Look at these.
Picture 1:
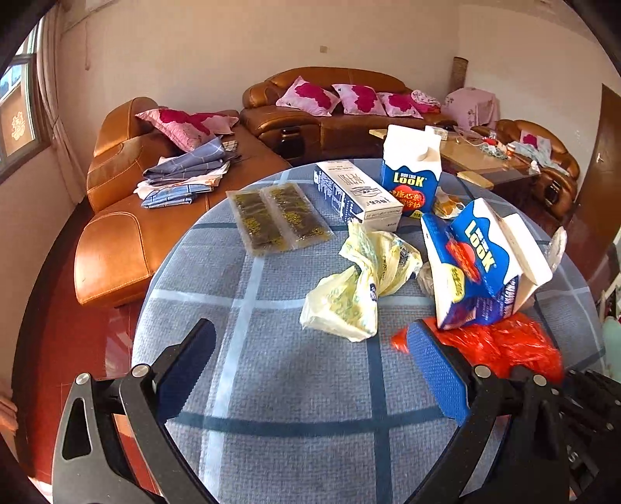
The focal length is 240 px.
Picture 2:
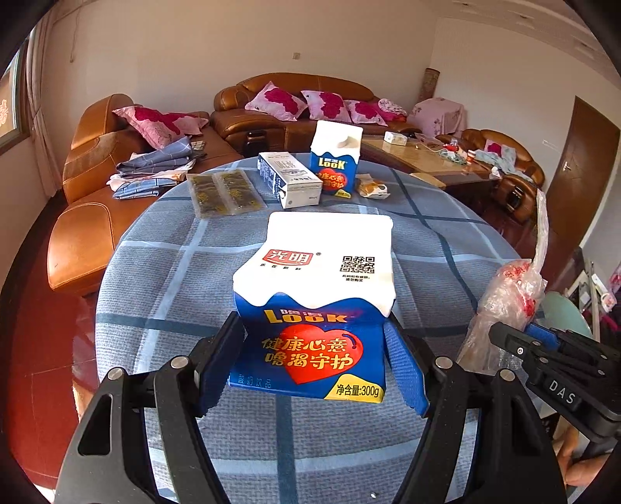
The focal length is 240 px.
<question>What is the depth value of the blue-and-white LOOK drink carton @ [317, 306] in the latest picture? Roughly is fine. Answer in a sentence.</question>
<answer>The distance between the lens and the blue-and-white LOOK drink carton @ [317, 306] in the latest picture is 0.10m.</answer>
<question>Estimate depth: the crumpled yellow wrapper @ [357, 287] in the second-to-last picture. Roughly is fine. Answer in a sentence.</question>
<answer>The estimated depth of the crumpled yellow wrapper @ [357, 287] in the second-to-last picture from the camera is 0.16m.</answer>
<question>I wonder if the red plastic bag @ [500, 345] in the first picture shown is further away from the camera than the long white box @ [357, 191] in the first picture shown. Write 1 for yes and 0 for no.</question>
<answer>0</answer>
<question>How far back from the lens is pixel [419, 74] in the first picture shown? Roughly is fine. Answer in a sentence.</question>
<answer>The distance from the camera to pixel [419, 74] in the first picture shown is 2.48m.</answer>
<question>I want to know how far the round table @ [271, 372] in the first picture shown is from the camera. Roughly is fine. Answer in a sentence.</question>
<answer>From the lens, the round table @ [271, 372] in the first picture shown is about 0.15m away.</answer>
